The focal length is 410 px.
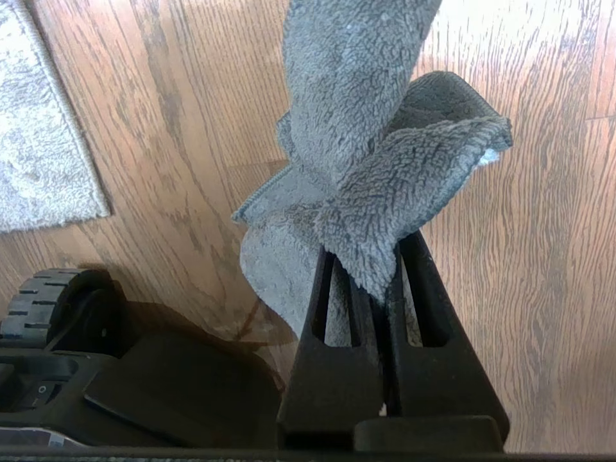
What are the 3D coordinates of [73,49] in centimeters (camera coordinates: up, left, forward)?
(17.9, 23.2, 41.6)

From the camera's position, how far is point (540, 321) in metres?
0.52

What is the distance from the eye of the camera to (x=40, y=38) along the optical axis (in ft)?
1.34

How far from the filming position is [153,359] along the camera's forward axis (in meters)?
0.45

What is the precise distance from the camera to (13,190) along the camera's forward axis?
472mm

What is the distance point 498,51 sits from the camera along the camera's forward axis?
0.39m

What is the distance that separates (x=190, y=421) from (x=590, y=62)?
513 millimetres

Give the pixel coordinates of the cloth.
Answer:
(367,147)

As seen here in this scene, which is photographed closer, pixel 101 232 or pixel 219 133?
pixel 219 133

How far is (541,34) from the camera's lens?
1.235ft

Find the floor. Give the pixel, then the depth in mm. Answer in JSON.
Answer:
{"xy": [597, 224], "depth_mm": 457}

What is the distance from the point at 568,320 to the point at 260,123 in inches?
18.27

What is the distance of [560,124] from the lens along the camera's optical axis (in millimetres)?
412

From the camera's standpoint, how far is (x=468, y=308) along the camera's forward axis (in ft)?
1.72

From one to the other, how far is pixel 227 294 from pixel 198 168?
0.17m

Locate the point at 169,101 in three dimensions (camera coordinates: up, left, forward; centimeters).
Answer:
(13.5, 14.4, 43.2)

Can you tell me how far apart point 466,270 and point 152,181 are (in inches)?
15.16

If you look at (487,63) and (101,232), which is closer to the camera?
(487,63)

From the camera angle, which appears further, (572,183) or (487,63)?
(572,183)
